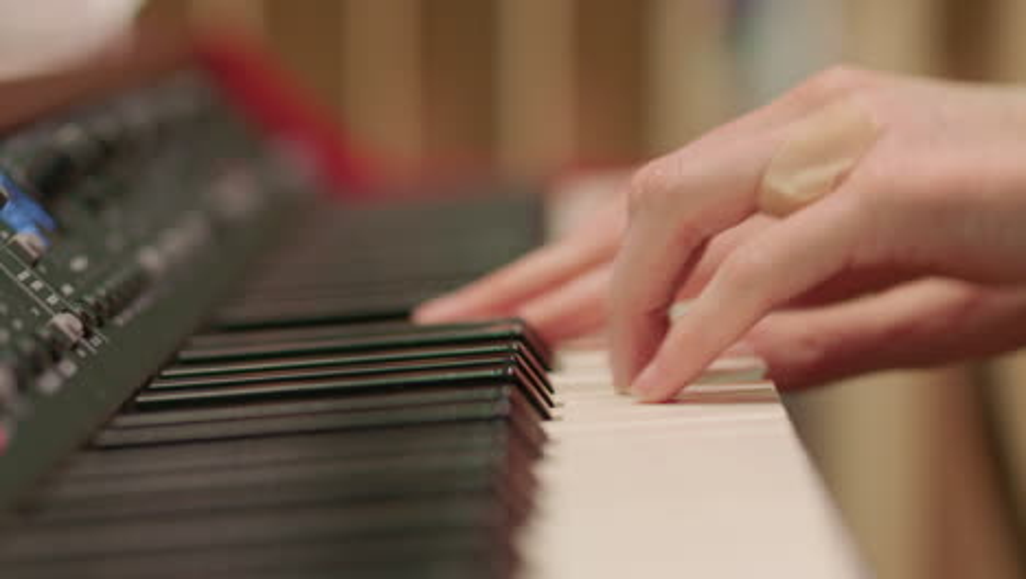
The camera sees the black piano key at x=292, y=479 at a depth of 412 mm.
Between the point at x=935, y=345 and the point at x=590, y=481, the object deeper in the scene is the point at x=935, y=345.
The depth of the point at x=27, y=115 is 560 mm.
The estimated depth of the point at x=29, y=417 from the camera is 427 mm.
